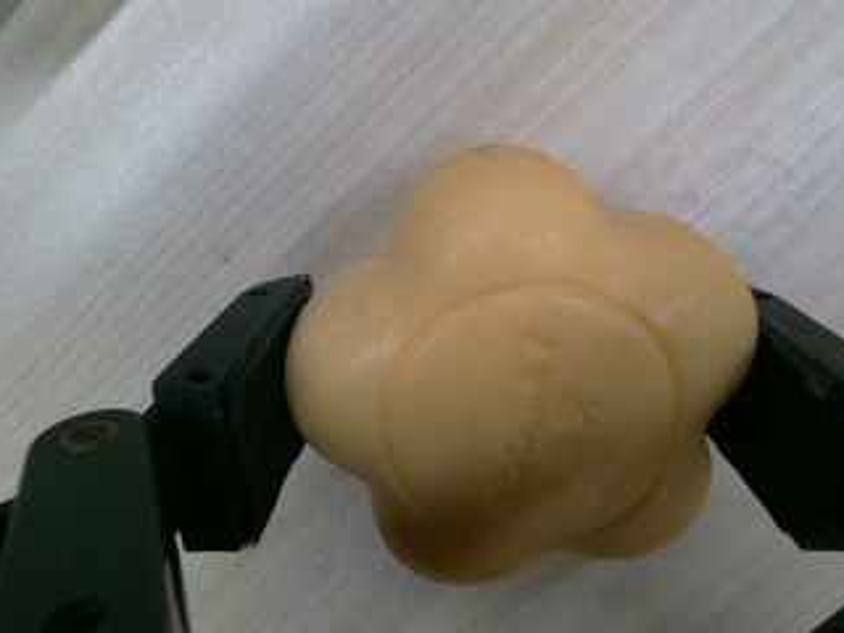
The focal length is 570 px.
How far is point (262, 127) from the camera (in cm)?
10.7
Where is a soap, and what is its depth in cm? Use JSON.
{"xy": [518, 357], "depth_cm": 6.9}
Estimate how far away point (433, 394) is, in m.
0.070
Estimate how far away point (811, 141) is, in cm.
11.0
